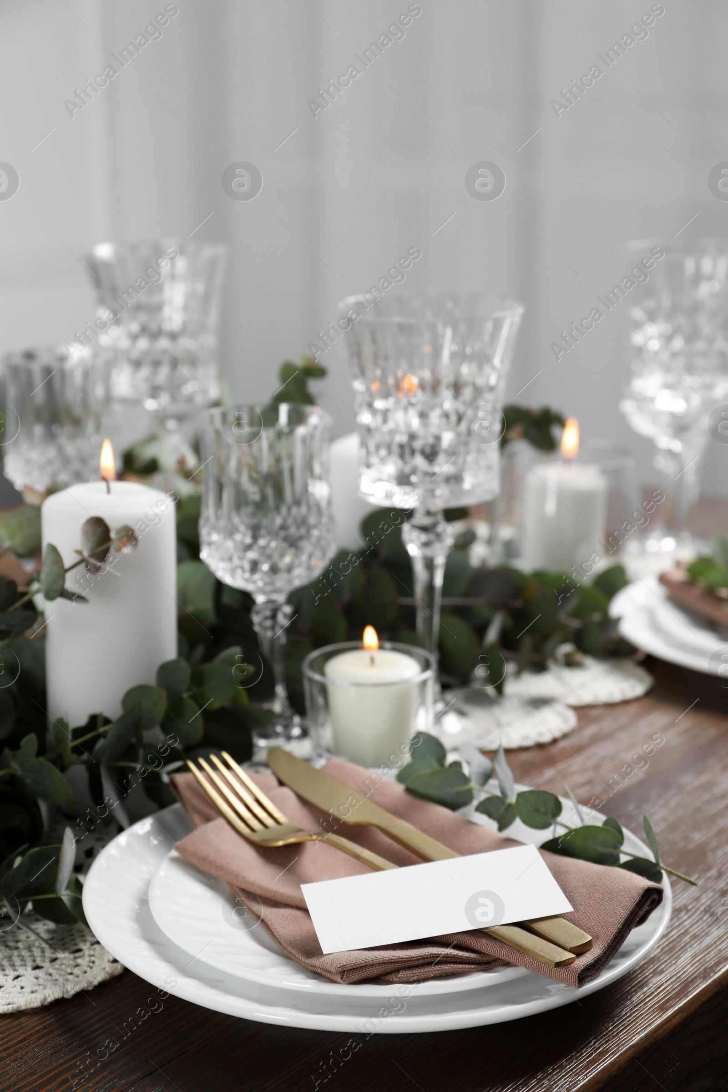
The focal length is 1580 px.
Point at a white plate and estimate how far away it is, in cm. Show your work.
Position in the image: (293, 1005)
Edge pixels: (88, 917), (629, 970)
Size in the image = √((629 − 88)² + (970 − 917)²) = 544 px
Real size ≈ 22.5 cm
Distance from the camera = focal length × real size / size in the image = 1580 × 22.5 / 544 = 65.3 cm
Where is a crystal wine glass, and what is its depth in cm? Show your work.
Position in the image: (428, 413)
Edge pixels: (428, 645), (431, 295)
Size in the image = √((431 − 428)² + (645 − 295)²) = 350 px
Real size ≈ 20.1 cm
Distance from the camera = focal length × real size / size in the image = 1580 × 20.1 / 350 = 90.7 cm
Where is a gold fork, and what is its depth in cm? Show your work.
Position in the image: (278, 833)
Edge pixels: (190, 771), (573, 961)
Size in the image = √((573 − 190)² + (961 − 771)²) = 428 px
Real size ≈ 20.1 cm
Distance from the camera = focal length × real size / size in the image = 1580 × 20.1 / 428 = 74.2 cm
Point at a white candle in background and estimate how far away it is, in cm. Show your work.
Position in the image: (115, 602)
Edge pixels: (84, 722), (113, 467)
Size in the image = √((113 − 84)² + (722 − 467)²) = 257 px
Real size ≈ 13.3 cm
Distance from the camera = focal length × real size / size in the image = 1580 × 13.3 / 257 = 81.8 cm
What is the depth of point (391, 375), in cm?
90.2
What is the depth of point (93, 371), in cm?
108.8
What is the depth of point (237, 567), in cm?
87.6
